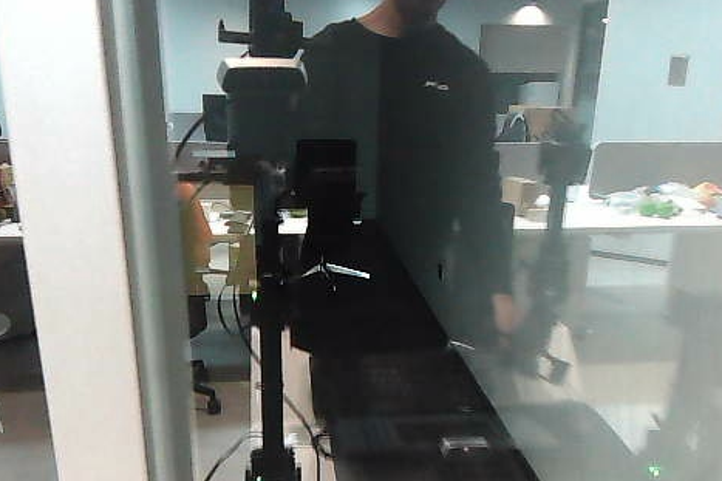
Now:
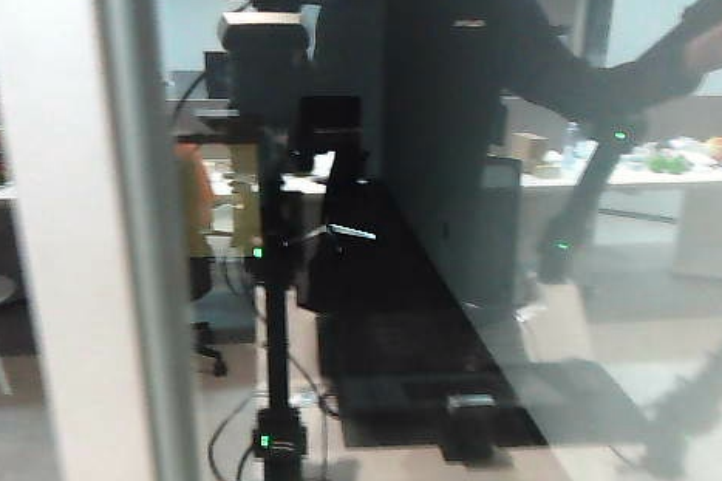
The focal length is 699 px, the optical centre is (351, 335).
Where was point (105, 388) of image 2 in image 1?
[104, 423]
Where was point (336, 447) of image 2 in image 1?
out of view
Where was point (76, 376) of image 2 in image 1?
[75, 410]
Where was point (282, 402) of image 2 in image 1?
[275, 443]
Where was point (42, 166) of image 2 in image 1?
[50, 203]
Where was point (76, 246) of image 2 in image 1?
[80, 281]
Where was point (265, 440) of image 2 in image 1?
[258, 480]
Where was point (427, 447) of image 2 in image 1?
out of view
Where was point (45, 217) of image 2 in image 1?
[51, 252]
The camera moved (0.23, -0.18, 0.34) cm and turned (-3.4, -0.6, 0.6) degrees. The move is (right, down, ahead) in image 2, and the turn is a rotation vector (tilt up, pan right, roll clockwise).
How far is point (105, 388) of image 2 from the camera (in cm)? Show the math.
In image 1: (104, 423)
Lens distortion: small
Corrected for the turn = (104, 423) rotated by (3.4, 0.6, -0.6) degrees = (114, 383)
Disparity in x = 114 − 105 = 9 px, too small to triangulate
Estimated depth ≈ 28.9 cm
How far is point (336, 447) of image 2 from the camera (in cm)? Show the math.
In image 1: out of view, so can't triangulate
Estimated depth ≈ 123.2 cm
